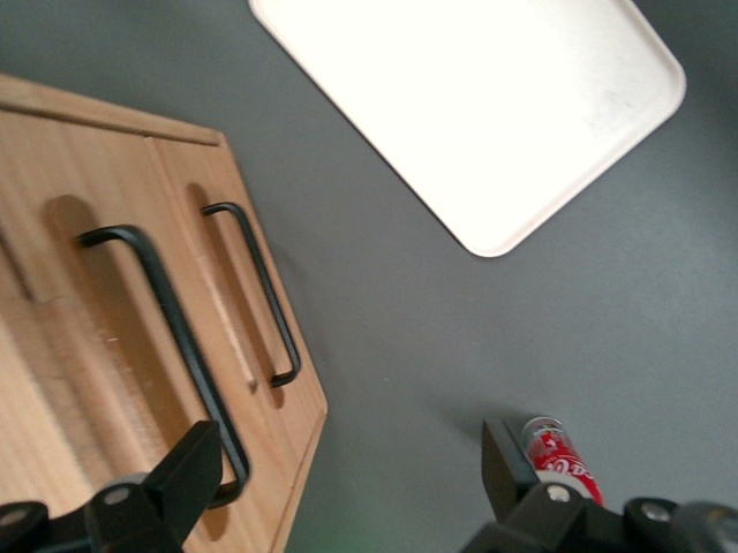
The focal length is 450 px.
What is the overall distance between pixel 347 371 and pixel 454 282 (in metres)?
0.169

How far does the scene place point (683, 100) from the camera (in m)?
0.445

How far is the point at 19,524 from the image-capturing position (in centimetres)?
9.0

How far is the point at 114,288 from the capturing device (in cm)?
23.7

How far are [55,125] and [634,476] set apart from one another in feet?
2.218

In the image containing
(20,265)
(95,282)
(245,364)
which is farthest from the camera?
(245,364)

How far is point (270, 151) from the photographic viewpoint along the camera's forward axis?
1.578ft

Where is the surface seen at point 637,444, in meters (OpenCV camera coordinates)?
(0.323, 0.206, 0.541)

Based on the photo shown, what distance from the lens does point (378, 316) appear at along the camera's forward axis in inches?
20.55

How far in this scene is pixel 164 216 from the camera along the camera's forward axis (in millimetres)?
307

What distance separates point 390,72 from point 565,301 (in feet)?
1.035

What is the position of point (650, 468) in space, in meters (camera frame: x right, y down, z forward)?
(0.344, 0.239, 0.548)

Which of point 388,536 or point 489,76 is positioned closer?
point 489,76

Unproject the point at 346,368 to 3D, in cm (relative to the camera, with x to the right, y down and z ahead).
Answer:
(-3.4, 11.1, 54.1)

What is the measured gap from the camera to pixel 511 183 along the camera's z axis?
474 millimetres

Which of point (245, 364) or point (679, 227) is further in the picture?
point (679, 227)

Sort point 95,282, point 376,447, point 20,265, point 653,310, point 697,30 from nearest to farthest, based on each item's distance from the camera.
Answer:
point 20,265 < point 95,282 < point 697,30 < point 653,310 < point 376,447

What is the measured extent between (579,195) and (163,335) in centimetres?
42.2

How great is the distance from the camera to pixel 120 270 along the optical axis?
9.66 inches

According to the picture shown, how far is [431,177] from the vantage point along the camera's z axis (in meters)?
0.477

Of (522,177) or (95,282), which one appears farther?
(522,177)

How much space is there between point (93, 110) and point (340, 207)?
0.263m

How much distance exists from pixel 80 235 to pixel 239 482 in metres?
0.156
